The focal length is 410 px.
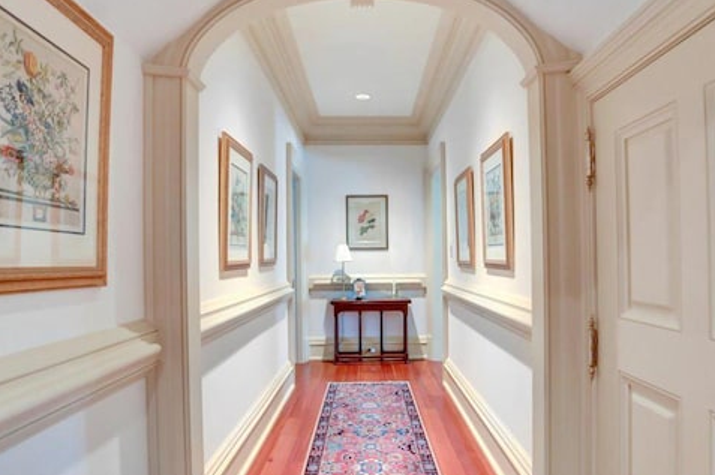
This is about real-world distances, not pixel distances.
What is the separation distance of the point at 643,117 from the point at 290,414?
294 cm

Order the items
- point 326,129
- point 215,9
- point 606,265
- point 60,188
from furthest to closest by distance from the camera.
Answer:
point 326,129 > point 215,9 > point 606,265 > point 60,188

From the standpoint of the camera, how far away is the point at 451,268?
11.9 feet

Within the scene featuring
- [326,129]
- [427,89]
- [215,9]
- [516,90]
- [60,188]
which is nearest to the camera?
[60,188]

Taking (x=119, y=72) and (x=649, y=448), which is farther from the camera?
(x=119, y=72)

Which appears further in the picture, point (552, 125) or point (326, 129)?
point (326, 129)

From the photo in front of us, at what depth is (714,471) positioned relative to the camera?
32.6 inches

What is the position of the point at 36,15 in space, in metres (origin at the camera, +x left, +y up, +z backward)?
(0.68, 0.47, -0.95)

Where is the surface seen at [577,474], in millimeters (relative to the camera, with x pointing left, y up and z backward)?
(-746, -801, -1289)

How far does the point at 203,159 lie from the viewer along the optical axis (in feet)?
6.33

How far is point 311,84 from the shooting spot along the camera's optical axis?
3.71 metres

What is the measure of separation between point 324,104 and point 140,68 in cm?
290

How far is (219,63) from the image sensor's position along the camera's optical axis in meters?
2.15

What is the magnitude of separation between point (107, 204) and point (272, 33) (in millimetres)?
1919

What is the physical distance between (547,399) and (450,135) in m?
2.67

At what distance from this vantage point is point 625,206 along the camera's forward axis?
1146 millimetres

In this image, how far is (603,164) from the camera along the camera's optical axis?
1.25 metres

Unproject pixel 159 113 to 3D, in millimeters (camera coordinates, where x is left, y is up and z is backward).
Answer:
(651, 407, -1436)

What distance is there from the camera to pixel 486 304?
7.64 feet

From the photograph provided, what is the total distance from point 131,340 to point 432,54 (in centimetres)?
276

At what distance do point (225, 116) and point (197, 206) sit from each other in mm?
881

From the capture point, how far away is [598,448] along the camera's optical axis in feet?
4.06

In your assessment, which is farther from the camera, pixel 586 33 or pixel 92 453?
pixel 586 33
